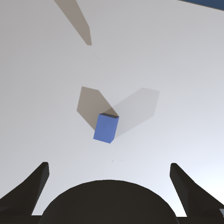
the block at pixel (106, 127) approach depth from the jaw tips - 8.0 cm
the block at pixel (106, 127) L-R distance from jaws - Left by 0.4 cm
